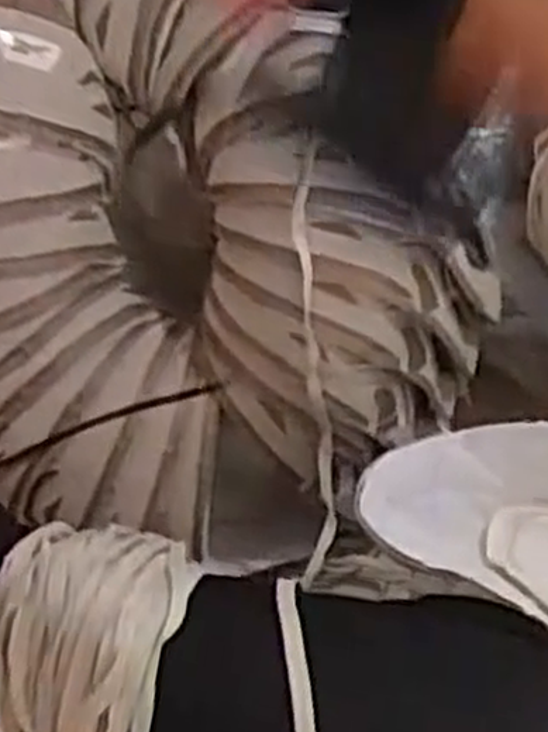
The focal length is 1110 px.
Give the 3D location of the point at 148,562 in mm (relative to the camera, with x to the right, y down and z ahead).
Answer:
(-59, 93, 521)

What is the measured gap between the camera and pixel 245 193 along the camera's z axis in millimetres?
706

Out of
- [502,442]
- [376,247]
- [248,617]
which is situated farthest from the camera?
[376,247]

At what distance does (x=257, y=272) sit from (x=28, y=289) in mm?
141

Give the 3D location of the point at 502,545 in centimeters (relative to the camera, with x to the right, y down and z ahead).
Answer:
(12.6, 9.8, 59.7)

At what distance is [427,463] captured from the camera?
0.623 m

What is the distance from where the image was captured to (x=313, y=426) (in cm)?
73.6

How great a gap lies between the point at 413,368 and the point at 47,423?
24.0 cm

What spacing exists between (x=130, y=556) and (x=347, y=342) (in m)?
0.237

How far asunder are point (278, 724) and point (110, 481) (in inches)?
9.73

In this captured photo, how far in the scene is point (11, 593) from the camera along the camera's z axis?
0.489 metres

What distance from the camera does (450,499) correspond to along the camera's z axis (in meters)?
0.630

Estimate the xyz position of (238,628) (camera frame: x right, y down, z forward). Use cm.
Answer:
(-1.8, 13.2, 55.1)

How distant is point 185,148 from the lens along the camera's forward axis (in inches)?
29.45

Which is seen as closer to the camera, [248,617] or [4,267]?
[248,617]

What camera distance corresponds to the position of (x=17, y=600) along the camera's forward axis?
0.488 metres

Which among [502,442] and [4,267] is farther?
[4,267]

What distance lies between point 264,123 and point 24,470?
267 mm

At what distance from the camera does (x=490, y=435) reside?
2.031 ft

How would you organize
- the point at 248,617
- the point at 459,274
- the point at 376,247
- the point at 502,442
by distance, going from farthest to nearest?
the point at 459,274 > the point at 376,247 > the point at 502,442 > the point at 248,617

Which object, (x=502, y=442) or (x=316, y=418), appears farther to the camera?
(x=316, y=418)

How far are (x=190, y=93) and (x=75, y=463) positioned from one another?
0.250 meters

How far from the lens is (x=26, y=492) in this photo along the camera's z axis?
28.88 inches
